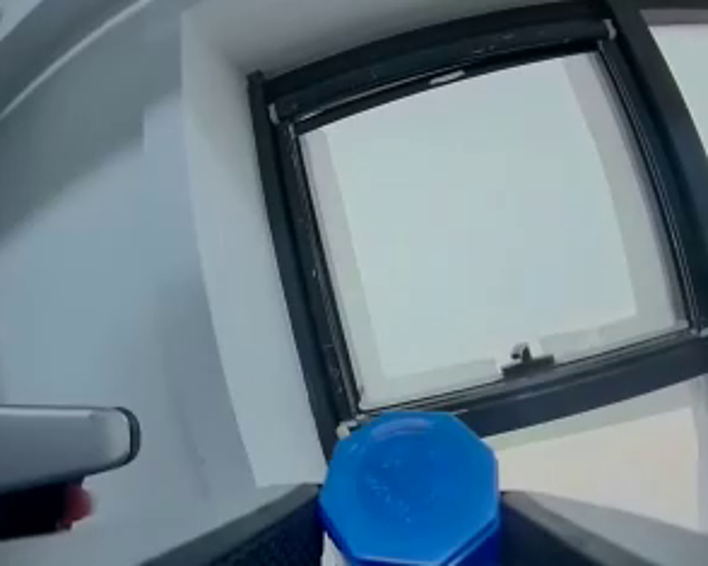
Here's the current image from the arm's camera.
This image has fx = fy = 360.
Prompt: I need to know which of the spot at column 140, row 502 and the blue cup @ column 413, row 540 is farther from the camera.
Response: spot at column 140, row 502

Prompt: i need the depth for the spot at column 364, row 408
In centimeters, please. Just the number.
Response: 79.1

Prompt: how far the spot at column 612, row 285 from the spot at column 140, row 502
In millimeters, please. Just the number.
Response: 1054

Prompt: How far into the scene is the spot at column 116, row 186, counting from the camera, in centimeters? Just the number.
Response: 61.0

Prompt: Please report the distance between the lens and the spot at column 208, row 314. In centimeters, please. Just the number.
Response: 52.3

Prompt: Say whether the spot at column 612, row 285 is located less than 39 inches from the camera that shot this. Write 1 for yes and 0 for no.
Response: 1

